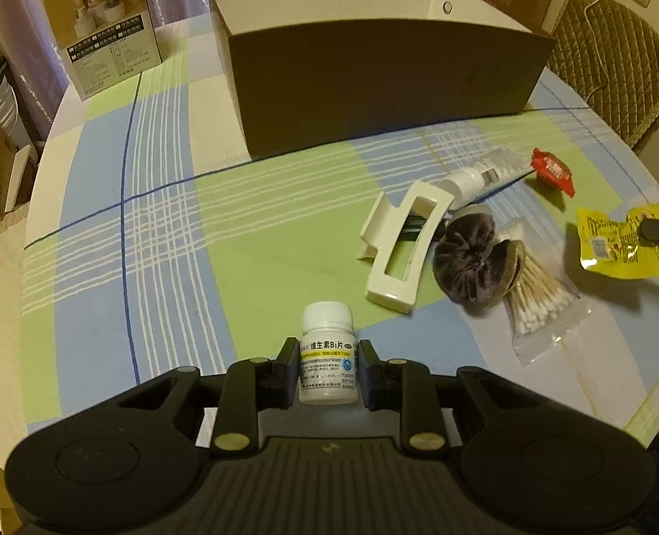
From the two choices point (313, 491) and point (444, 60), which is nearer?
point (313, 491)

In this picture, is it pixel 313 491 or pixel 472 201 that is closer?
pixel 313 491

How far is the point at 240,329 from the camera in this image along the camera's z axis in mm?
202

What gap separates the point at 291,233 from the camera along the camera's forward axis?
0.778 ft

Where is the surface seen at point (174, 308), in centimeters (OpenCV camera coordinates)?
(-10.5, 2.9, 20.5)

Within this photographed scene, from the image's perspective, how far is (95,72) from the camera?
29.9 centimetres

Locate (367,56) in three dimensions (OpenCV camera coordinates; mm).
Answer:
(28, -157, 208)

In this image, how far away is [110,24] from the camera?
0.26m

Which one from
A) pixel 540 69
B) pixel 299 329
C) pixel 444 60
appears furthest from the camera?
pixel 540 69

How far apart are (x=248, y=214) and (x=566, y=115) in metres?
0.46

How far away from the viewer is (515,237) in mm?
206

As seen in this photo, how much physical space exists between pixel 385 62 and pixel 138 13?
33.3cm

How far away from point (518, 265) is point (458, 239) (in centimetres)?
4.4

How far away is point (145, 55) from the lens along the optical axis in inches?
13.00

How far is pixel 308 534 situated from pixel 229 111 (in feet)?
1.14

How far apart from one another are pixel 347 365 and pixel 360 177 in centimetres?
17.9

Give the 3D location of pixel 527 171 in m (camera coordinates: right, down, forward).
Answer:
(0.196, -0.094, 0.273)

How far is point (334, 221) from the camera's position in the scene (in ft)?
0.80

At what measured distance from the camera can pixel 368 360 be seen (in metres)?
0.11

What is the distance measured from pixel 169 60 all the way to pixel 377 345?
1.514 feet

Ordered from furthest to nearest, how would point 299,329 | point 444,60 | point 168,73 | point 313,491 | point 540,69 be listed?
point 168,73
point 540,69
point 444,60
point 299,329
point 313,491

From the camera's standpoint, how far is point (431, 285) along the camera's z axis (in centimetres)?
22.0

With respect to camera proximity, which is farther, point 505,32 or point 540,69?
point 540,69
